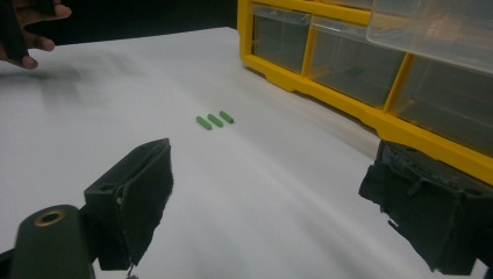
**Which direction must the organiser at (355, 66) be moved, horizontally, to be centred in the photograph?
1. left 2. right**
1

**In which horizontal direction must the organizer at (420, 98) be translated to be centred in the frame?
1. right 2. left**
2

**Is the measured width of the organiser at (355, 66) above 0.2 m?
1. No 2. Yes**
1

